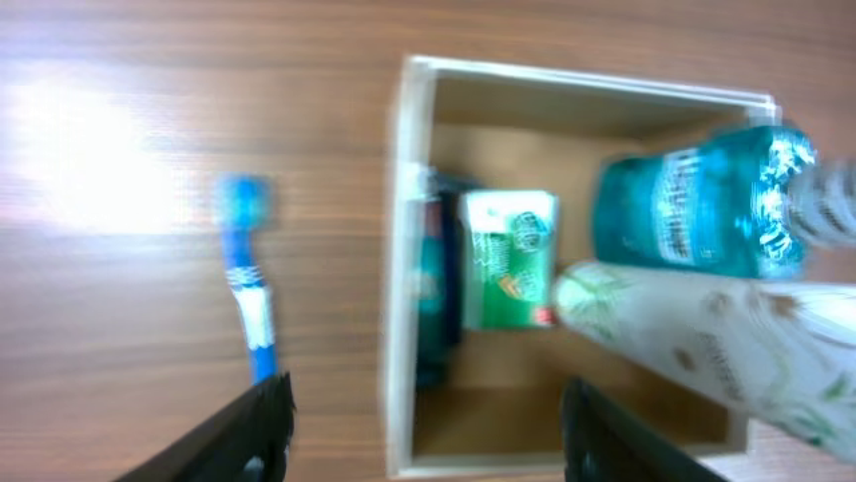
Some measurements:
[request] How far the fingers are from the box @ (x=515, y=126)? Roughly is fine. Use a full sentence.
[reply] The box @ (x=515, y=126) is located 24 cm from the end effector's fingertips.
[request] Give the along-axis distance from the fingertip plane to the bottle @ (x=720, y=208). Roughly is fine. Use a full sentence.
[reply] To be level with the bottle @ (x=720, y=208), the gripper must still advance 12 cm.
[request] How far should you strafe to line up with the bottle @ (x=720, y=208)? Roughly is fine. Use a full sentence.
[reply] The arm's lateral step to align the jaws with the bottle @ (x=720, y=208) is 13 cm right.
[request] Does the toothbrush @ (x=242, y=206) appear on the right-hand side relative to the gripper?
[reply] no
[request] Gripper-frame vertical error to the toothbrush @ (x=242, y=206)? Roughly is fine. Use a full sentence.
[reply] The up/down move of the end effector in its own frame that lines it up with the toothbrush @ (x=242, y=206) is 3 cm down.
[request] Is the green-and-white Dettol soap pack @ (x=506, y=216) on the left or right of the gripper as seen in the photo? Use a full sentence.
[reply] For alignment with the green-and-white Dettol soap pack @ (x=506, y=216), the direction of travel is right.
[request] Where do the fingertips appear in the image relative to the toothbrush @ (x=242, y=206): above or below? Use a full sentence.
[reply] The fingertips appear below the toothbrush @ (x=242, y=206) in the image.
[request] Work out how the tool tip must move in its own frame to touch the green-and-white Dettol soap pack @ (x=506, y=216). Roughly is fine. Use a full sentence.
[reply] The hand-frame displacement from the fingertips to the green-and-white Dettol soap pack @ (x=506, y=216) is 5 cm right, 4 cm down and 19 cm forward.
